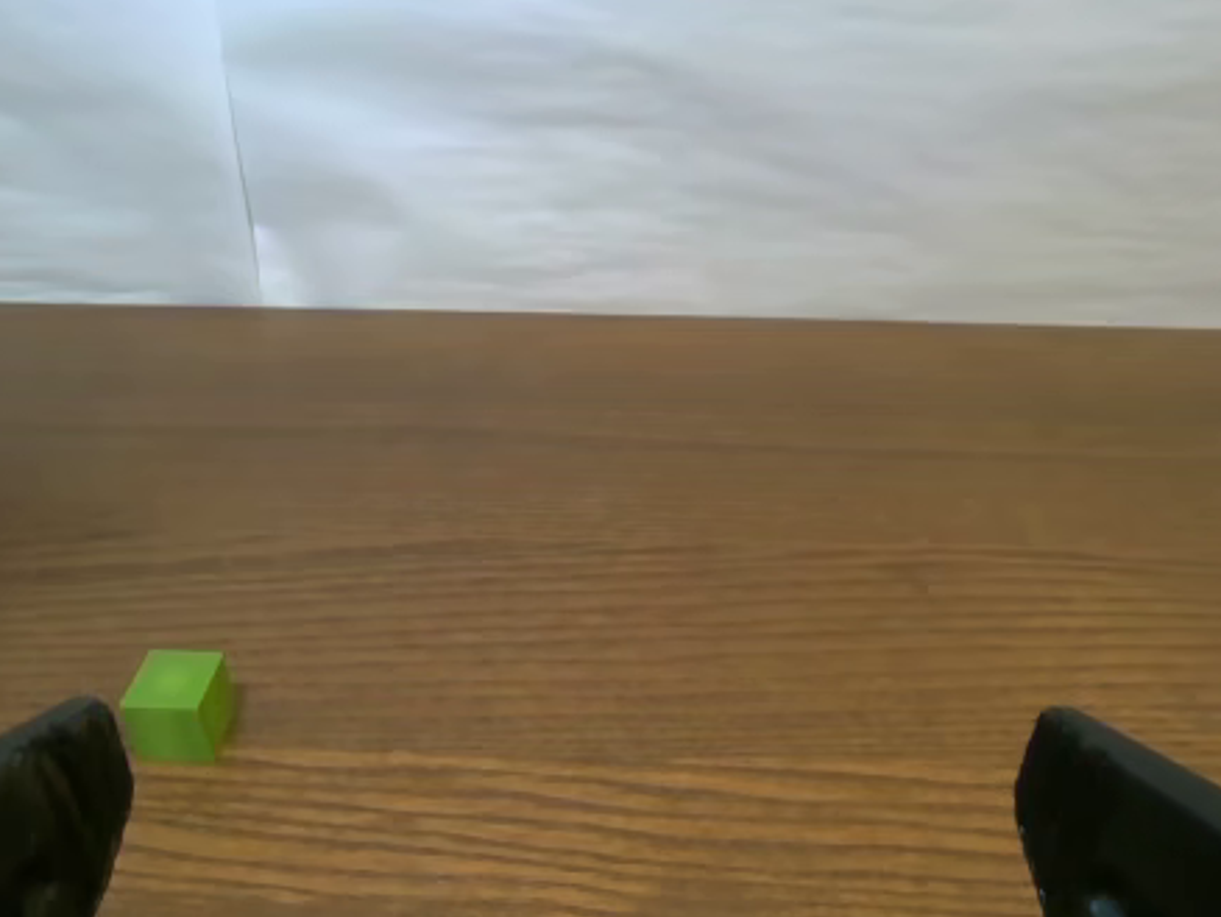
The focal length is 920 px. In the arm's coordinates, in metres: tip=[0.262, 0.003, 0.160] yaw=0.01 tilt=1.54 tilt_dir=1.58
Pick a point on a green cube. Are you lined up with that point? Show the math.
Green cube: pixel (179, 703)
Spot straight below the gripper: below the image
Gap right in the image ≈ -0.131 m
Gap up in the image ≈ 0.150 m
Image right, in the arm's axes = (cos(yaw), sin(yaw)) = (cos(0.01), sin(0.01)) = (1.000, 0.010)
Image up, in the arm's axes = (-sin(yaw), cos(yaw)) = (-0.010, 1.000)
Move = gap right × image right + gap up × image up = -0.131 × (1.000, 0.010) + 0.150 × (-0.010, 1.000) = (-0.133, 0.149) m
Goal = tip + move = (0.262, 0.003) + (-0.133, 0.149) = (0.129, 0.152) m
Distance to move = √((-0.133)² + 0.149²) = 0.200 m
Lined up (within 0.02 m)? 0.200 ≥ 0.02, so no
